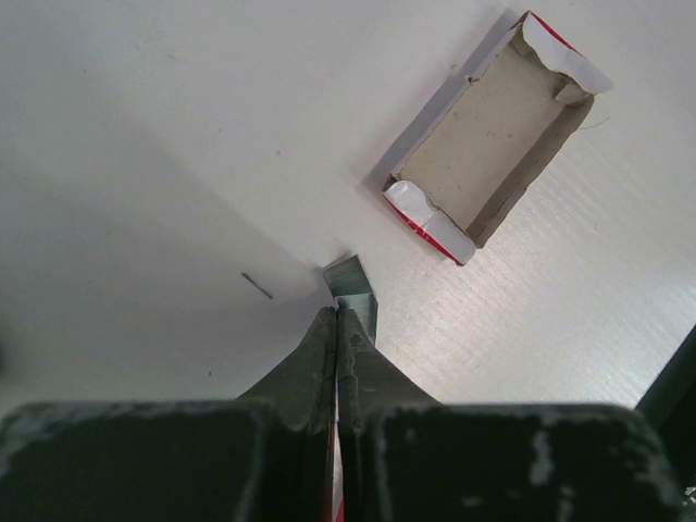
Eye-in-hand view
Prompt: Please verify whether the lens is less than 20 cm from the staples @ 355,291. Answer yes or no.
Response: Yes

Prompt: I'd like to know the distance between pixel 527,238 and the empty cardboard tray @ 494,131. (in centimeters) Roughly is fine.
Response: They're about 4 cm apart.

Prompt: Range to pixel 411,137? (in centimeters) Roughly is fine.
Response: I'd say 16 cm.

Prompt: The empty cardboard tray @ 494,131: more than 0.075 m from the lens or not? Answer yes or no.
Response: Yes

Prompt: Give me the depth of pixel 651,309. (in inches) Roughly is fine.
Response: Approximately 7 in.

